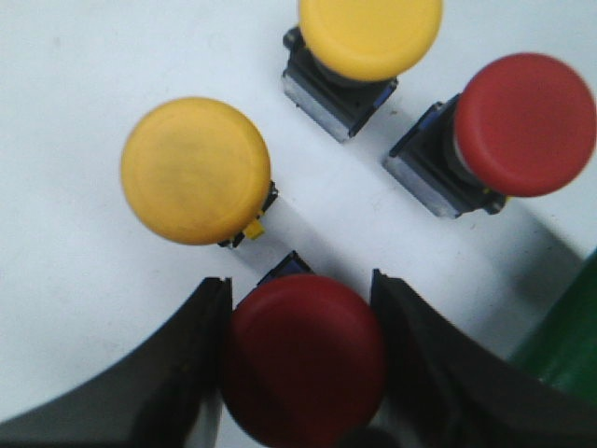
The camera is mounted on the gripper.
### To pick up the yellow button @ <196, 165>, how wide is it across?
About 1.4 inches, judging by the image.

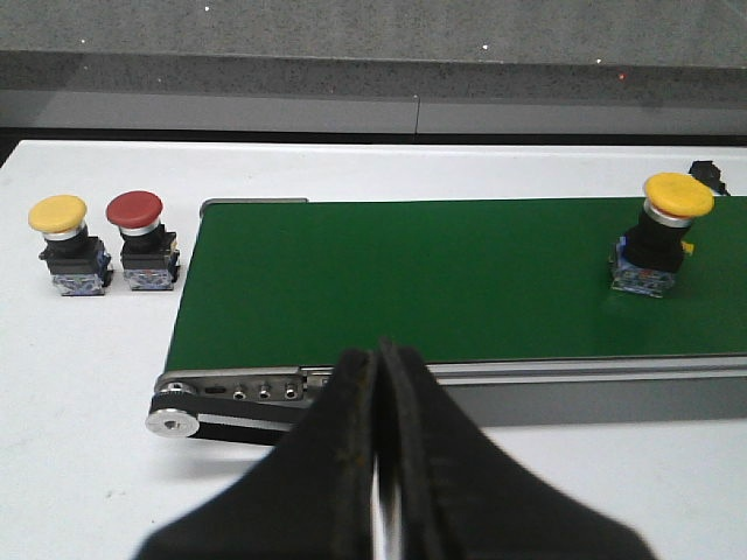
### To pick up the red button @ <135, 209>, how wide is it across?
About 1.5 inches, judging by the image.

